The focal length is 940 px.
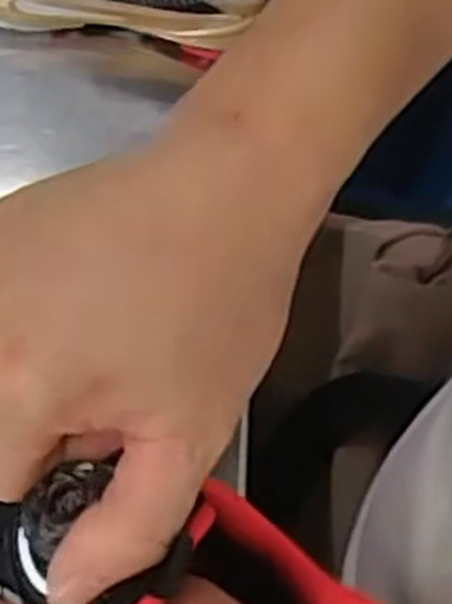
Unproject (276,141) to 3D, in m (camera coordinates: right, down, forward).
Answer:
(0.014, -0.045, 0.260)

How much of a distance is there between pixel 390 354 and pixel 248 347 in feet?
0.757

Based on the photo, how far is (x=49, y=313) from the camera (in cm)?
24.2

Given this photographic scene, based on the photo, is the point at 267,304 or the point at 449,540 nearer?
the point at 267,304

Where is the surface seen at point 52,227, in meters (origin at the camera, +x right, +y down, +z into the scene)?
(-0.048, -0.020, 0.256)

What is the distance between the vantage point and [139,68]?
50.7 centimetres

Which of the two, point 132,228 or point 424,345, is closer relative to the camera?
point 132,228

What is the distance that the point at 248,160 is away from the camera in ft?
0.843

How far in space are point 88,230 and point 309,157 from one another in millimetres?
64

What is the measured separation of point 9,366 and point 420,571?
19.2 centimetres

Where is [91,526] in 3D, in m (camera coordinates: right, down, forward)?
(-0.035, 0.056, 0.251)

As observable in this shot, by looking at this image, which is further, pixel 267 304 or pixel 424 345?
pixel 424 345

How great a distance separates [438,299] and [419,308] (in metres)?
0.011

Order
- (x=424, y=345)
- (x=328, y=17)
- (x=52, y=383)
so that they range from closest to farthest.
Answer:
(x=52, y=383) → (x=328, y=17) → (x=424, y=345)

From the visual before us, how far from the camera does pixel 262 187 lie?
0.257 metres

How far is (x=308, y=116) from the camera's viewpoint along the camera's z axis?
26.2 cm

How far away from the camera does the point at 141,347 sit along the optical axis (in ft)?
0.797

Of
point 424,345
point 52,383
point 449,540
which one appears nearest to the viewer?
point 52,383

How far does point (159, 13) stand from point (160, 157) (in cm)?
22.9

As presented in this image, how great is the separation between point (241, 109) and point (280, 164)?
0.020 meters

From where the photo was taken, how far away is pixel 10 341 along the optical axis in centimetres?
24.1

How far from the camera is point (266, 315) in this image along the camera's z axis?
26.0 centimetres

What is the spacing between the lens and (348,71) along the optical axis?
0.267 metres
